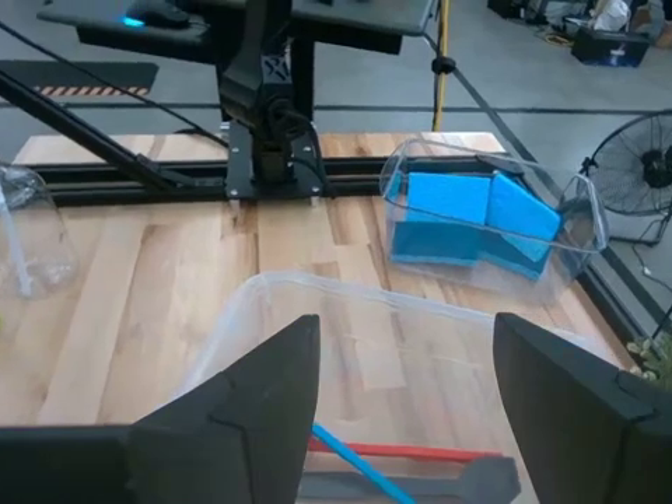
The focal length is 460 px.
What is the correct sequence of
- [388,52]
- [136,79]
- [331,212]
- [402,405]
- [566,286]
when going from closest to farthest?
[402,405], [566,286], [331,212], [388,52], [136,79]

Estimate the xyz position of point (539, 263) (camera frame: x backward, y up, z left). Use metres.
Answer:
(-0.494, -0.013, -0.230)

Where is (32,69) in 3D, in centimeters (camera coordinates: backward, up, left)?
(-288.9, 111.8, 184.6)

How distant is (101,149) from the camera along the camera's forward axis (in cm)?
55.5

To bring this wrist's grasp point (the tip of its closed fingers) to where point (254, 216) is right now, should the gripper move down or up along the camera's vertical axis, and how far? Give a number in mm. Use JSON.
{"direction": "up", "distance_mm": 66}

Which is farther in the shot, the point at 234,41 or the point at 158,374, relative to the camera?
the point at 234,41

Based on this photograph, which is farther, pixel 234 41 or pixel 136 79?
pixel 136 79

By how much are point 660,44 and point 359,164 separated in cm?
495.9

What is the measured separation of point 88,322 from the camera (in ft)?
1.536

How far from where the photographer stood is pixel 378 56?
352.1 cm

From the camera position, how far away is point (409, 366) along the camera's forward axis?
44.5 centimetres

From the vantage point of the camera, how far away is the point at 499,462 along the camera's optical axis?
33.9cm

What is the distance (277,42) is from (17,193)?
306mm

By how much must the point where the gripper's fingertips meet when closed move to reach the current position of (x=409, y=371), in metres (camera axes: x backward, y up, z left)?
(-0.331, -0.098, -0.054)

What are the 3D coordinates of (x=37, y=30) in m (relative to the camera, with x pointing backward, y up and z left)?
(-3.370, 1.584, 2.123)

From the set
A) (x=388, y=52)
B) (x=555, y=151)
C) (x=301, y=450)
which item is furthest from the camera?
(x=555, y=151)

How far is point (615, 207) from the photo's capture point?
192.4 cm

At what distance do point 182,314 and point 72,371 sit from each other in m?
0.108

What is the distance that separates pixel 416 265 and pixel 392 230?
0.198 ft

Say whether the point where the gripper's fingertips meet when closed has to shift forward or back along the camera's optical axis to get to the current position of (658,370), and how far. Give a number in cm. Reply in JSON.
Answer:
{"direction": "forward", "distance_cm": 19.2}

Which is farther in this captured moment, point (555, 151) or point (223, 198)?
point (555, 151)

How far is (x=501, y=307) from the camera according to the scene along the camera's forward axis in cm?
50.8

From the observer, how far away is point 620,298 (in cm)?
50.5

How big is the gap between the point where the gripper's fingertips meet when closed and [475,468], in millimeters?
296

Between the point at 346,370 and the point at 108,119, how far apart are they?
2.501 meters

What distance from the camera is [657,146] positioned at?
5.753 feet

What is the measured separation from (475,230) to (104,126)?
242.5 centimetres
